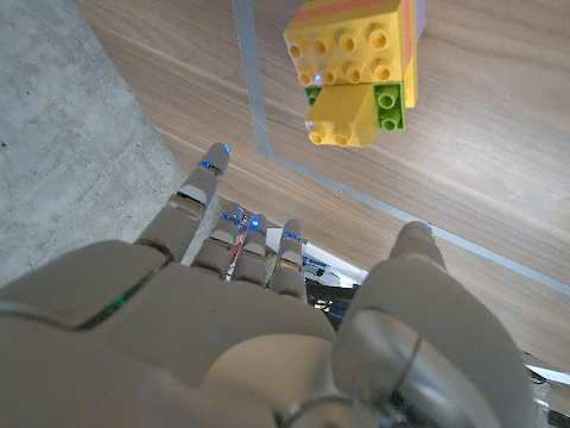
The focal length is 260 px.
Which lies at the greater depth: the point at (337, 216) or the point at (346, 30)?
The point at (337, 216).
camera distance: the point at (348, 234) less than the point at (507, 88)? Reply YES or NO.
NO.
Now determine: the point at (328, 102) or the point at (8, 233), which is farther from the camera?
The point at (8, 233).
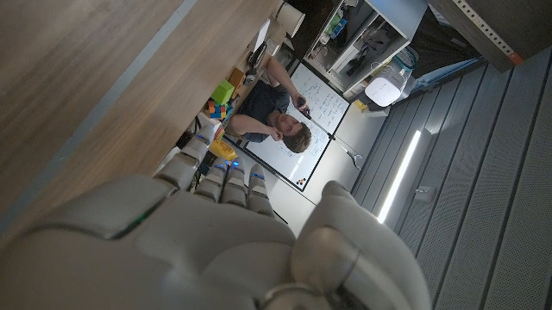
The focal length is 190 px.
Which lies at the greater depth: the point at (454, 195) or the point at (453, 71)?
The point at (453, 71).
camera distance: the point at (392, 189) less than the point at (60, 135)? Reply YES or NO.
NO.
Now determine: the point at (86, 120) or the point at (433, 127), which is farther from the camera?
The point at (433, 127).
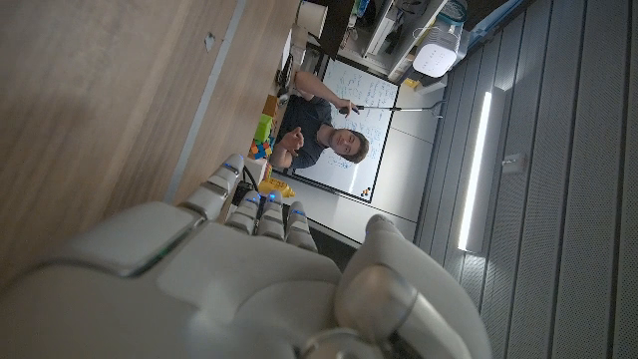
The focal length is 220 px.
Which lies at the greater depth: the point at (173, 168) or the point at (385, 64)?
The point at (385, 64).
camera distance: the point at (531, 255) less than the point at (384, 101)? Reply YES or NO.
YES.
